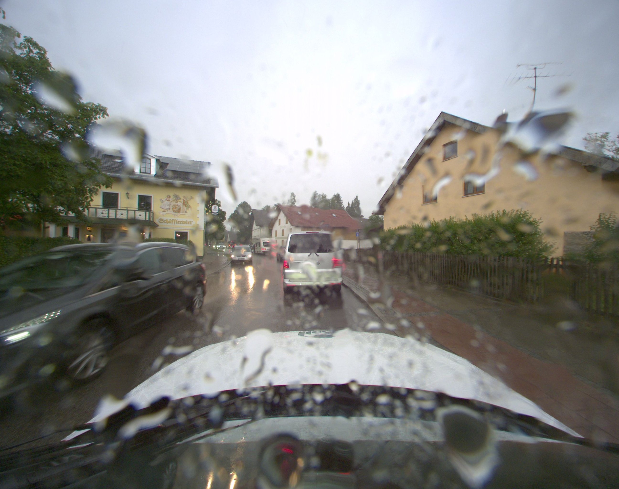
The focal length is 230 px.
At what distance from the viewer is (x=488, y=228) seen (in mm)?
6014

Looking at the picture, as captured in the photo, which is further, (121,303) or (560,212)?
(560,212)

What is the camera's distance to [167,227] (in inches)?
797

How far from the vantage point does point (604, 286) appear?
3.67 metres

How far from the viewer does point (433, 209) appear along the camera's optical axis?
13787 millimetres

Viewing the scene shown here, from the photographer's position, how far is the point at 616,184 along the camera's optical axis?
838cm

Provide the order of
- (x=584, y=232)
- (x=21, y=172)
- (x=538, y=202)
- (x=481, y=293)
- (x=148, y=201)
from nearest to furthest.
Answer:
(x=481, y=293) → (x=21, y=172) → (x=584, y=232) → (x=538, y=202) → (x=148, y=201)

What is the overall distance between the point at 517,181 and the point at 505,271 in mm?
7149

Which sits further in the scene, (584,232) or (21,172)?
(584,232)

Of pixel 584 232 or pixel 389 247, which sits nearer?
pixel 584 232

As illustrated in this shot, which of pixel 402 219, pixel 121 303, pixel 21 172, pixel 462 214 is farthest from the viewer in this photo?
pixel 402 219

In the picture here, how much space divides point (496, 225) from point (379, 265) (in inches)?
277

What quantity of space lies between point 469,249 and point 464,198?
22.3 feet

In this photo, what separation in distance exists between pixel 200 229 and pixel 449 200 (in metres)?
19.9

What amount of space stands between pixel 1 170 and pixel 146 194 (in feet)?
48.6

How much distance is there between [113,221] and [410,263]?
20.9 meters

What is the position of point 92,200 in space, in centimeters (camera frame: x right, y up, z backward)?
(-872, 165, -913)

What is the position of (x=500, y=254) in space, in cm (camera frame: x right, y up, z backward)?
(460, -27, -572)

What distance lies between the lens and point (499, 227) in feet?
18.6

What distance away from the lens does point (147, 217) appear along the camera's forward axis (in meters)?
18.6

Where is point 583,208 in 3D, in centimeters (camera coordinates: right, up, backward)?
(957, 122, -821)

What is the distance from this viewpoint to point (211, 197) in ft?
102

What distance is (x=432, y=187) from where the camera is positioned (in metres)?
14.0
